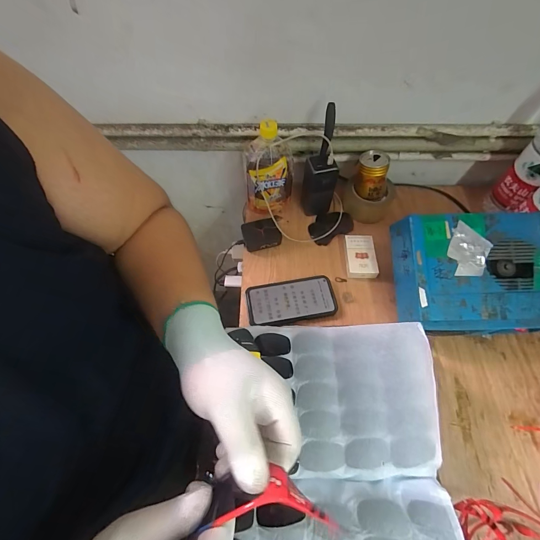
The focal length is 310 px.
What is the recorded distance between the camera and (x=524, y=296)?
496 mm

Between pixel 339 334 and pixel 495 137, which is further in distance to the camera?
pixel 495 137

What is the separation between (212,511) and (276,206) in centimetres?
55.3

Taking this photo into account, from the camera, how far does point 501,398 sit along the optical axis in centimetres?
50.9

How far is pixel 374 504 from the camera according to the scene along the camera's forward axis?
1.183ft

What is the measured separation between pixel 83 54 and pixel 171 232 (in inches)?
15.45

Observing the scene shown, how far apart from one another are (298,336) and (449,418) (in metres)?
0.284

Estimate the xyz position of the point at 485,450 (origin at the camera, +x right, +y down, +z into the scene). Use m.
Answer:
(0.327, 0.275, 0.472)

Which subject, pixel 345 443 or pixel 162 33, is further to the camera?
pixel 162 33

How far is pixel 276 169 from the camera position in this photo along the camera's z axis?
1.906ft

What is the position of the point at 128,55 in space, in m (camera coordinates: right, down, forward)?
(-0.232, -0.351, 0.509)

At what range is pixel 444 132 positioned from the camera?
2.013 ft

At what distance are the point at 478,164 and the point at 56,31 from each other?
0.842m

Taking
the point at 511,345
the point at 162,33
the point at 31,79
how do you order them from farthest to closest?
the point at 511,345 > the point at 162,33 > the point at 31,79

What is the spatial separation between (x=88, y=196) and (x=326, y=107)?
459mm

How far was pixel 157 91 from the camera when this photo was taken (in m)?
0.559

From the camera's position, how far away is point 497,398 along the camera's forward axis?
50.9 cm

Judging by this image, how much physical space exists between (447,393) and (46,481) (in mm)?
540

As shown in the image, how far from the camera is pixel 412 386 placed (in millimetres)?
402

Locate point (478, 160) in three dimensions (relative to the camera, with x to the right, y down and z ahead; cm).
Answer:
(45.6, -24.0, 68.1)

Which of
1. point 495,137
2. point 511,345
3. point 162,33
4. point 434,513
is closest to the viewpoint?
point 434,513

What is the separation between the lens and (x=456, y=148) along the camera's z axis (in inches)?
25.22
